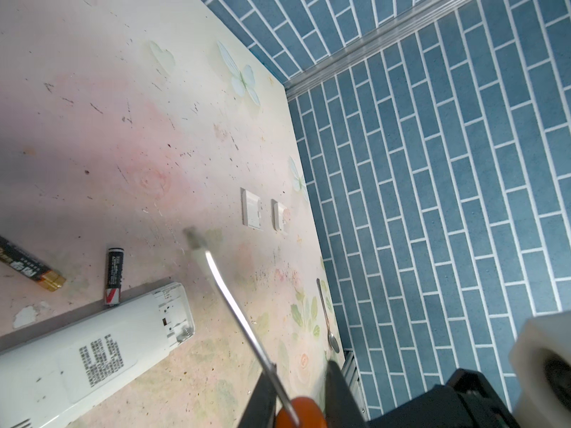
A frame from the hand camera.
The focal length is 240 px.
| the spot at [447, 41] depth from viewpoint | 22.0 in |
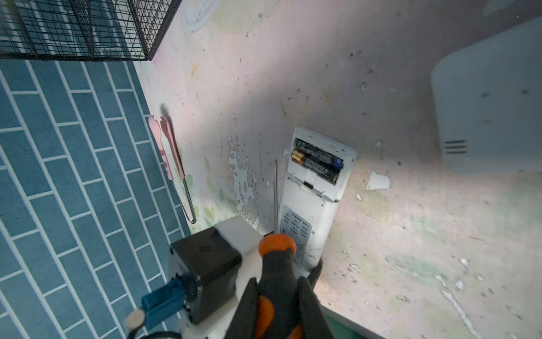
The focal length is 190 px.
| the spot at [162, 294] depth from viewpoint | 3.4 in |
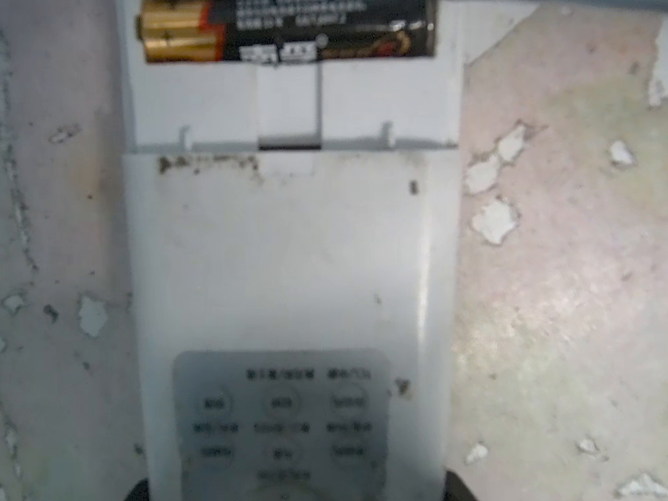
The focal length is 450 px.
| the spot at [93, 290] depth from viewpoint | 3.5 in |
